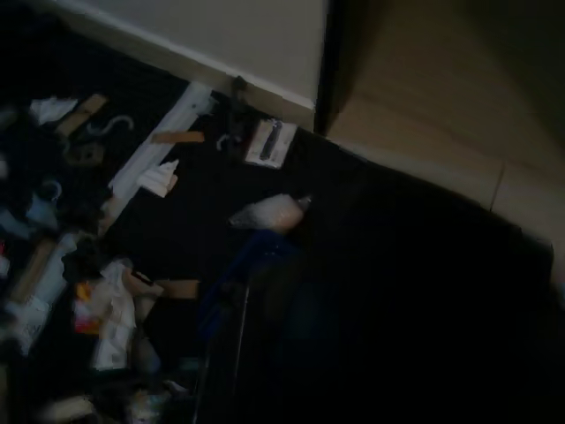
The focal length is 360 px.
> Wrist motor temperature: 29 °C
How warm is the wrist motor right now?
29 °C
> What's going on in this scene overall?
This is a dim, blurry view of a dark floor covering strewn with mixed small items, most of them on the left side. A pale wall and a tan tiled floor are visible along the top and right. The lower right is mostly dark and empty-looking.
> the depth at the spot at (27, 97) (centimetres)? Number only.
72.8
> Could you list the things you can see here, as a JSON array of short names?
["dark floor covering", "pale wall", "tan tiled floor", "long white strips", "brown flat pieces", "hook-shaped items", "crumpled white pieces", "clear plastic bag with pale contents", "flat package with a dark item", "blue object"]
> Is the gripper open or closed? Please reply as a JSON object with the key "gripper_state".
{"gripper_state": "can't tell, the gripper isn't clearly visible"}
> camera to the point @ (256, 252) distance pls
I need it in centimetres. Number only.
59.1
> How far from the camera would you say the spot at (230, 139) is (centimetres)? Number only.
67.5
